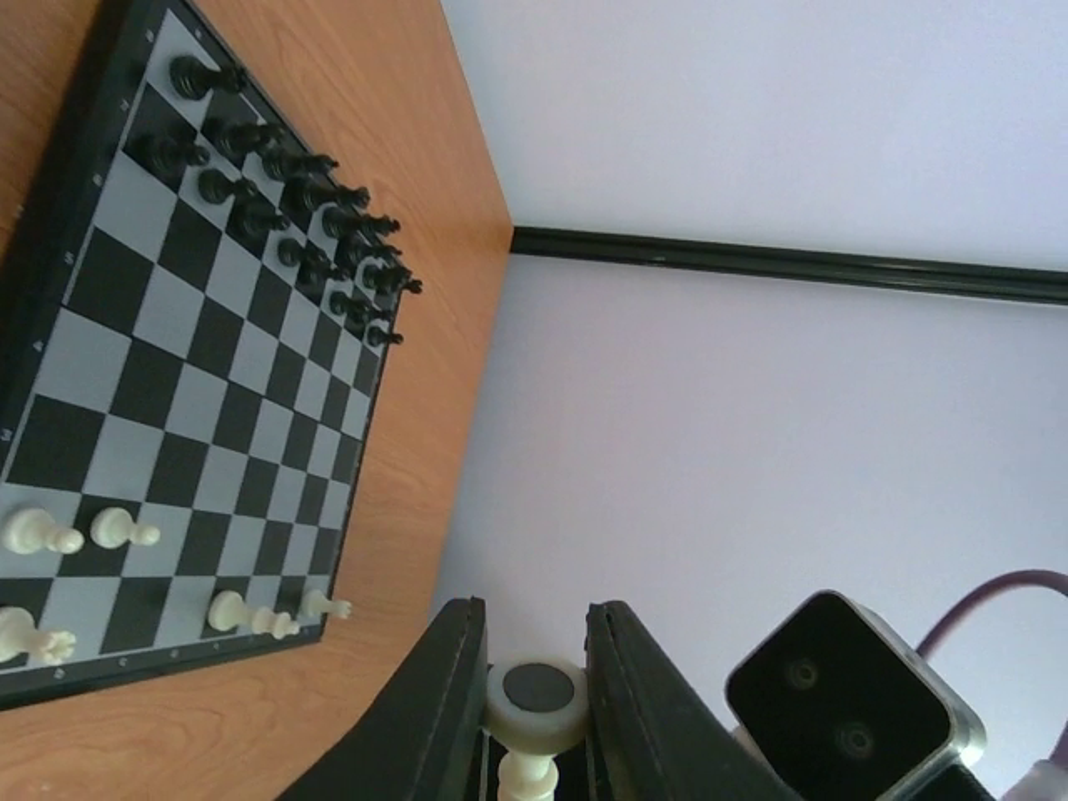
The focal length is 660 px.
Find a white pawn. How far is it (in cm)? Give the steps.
Pixel: (112, 529)
Edge pixels: (90, 528), (157, 528)
Size in the image = 157 - 90 = 67 px
Physical size: about 2.5 cm
Depth = focal length * physical size / size in the image = 660 * 2.5 / 67 = 24.6 cm
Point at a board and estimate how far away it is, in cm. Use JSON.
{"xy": [191, 384], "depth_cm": 29.7}
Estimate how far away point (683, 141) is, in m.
0.69
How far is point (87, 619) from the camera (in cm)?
25.7
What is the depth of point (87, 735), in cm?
28.5
